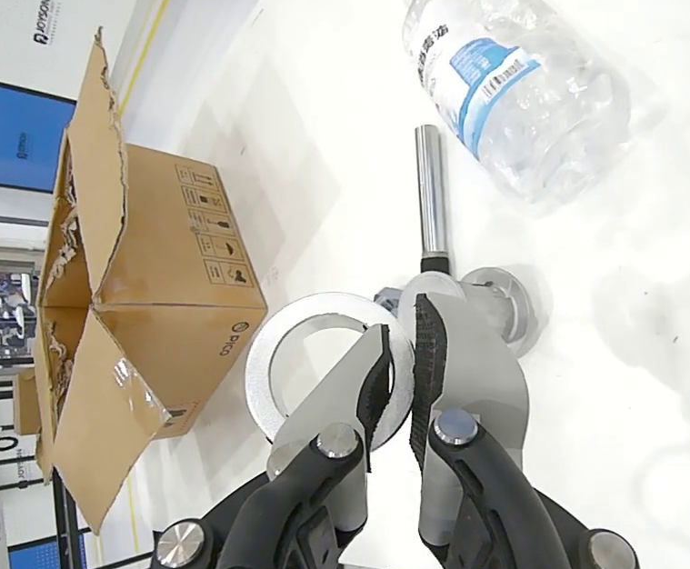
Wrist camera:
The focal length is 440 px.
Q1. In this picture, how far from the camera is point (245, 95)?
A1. 21.3 inches

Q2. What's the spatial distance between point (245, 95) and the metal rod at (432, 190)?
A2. 13.4 inches

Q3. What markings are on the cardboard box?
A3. Dark printed handling symbols and the word PICO

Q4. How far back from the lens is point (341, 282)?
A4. 15.3 inches

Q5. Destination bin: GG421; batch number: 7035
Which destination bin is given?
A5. GG421

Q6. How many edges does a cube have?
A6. 12 edges

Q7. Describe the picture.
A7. A two-fingered gripper reaches over a white table holding a metal ring, a metal rod and other small parts, with a clear plastic bottle and an open cardboard box nearby.

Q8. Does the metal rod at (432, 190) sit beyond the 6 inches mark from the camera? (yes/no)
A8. Yes

